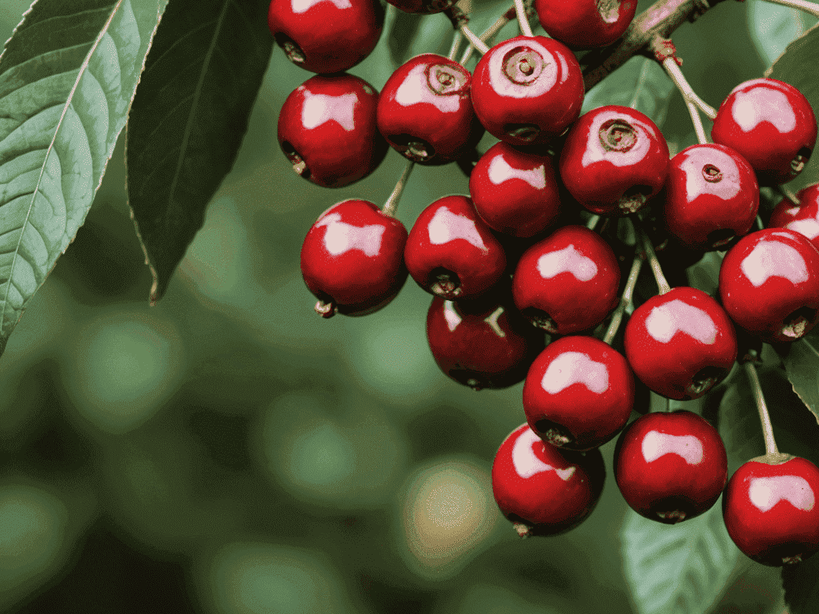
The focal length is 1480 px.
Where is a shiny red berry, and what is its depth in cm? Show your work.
Location: (774, 285)
Edge pixels: (738, 240), (810, 329)
Apparent span = √((810 − 738)² + (329 − 240)²) = 114 px
True span ≈ 1.3 cm
Depth = focal length × true span / apparent span = 1480 × 1.3 / 114 = 16.9 cm
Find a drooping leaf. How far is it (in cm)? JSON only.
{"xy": [203, 80], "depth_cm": 20.1}
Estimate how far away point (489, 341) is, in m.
0.17
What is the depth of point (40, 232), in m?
0.17
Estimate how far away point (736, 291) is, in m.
0.17
